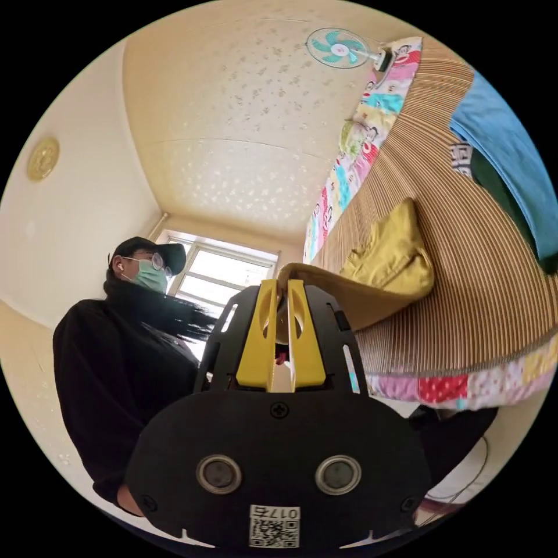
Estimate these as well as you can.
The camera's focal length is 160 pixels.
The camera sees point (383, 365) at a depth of 1.0 ft.
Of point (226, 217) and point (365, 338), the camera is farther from point (226, 217).
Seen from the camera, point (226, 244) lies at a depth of 7.2 ft.
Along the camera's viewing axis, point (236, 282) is 7.1 ft out.
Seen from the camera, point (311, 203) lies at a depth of 5.5 ft.
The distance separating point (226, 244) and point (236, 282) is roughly 1.8 ft.
